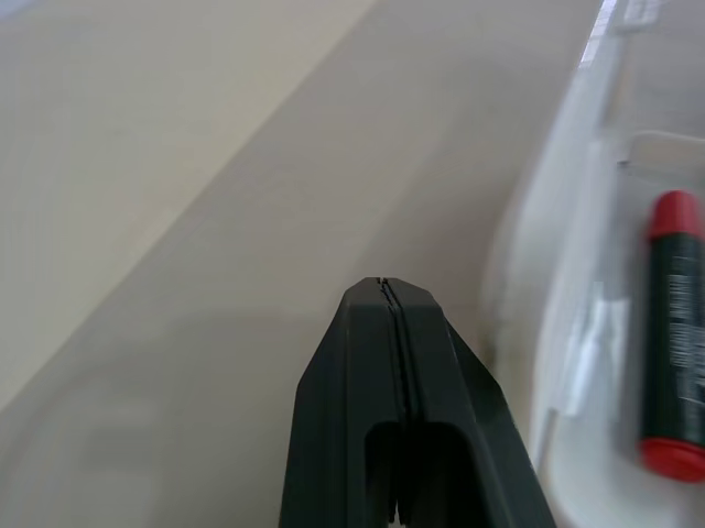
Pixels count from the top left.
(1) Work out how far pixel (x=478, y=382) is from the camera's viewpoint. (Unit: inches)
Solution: 2.6 in
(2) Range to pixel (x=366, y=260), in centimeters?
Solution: 18.2 cm
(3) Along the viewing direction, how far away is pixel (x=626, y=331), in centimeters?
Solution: 15.0 cm
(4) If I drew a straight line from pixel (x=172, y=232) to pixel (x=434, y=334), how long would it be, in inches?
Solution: 7.1 in
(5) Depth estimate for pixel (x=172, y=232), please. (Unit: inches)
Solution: 8.5 in
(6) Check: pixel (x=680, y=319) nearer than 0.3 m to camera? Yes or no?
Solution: yes
